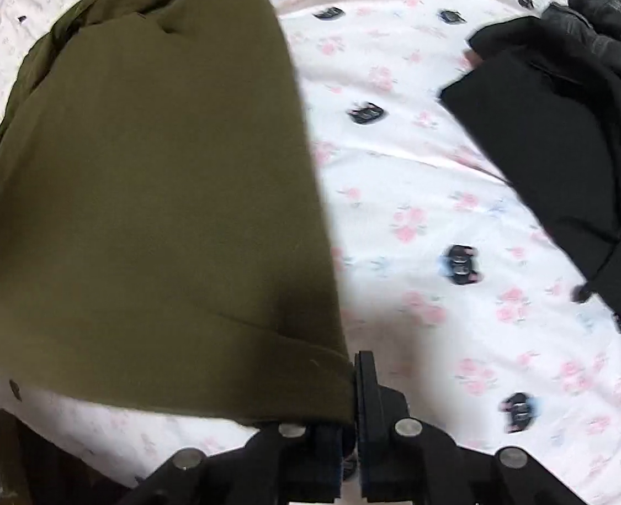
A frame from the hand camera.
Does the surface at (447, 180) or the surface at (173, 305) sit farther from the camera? the surface at (447, 180)
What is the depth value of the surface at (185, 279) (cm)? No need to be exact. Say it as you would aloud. twenty-one centimetres
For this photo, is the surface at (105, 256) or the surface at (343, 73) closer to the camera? the surface at (105, 256)
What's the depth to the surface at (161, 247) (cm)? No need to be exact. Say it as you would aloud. twenty-two centimetres
